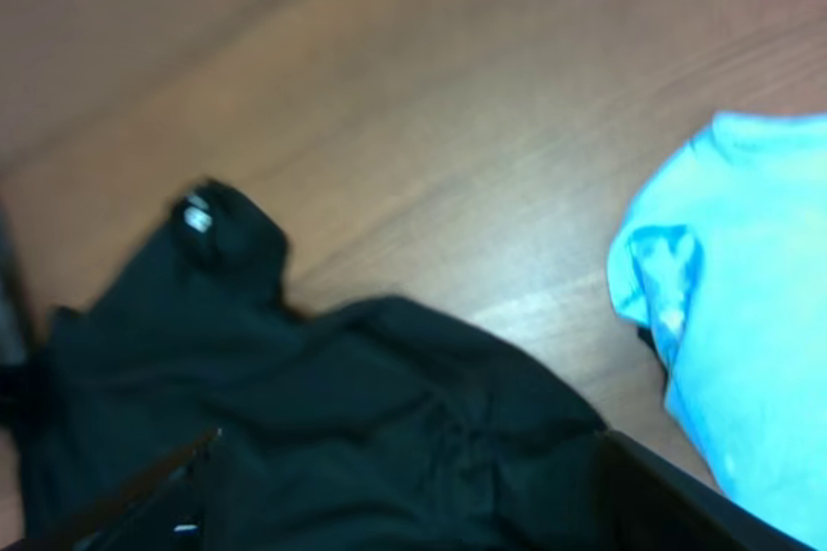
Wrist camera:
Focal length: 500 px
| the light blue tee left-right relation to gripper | right |
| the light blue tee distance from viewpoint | 34.4 cm |
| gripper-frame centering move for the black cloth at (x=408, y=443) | left by 0.2 cm and down by 22.5 cm |
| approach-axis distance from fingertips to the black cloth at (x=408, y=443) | 24.2 cm |
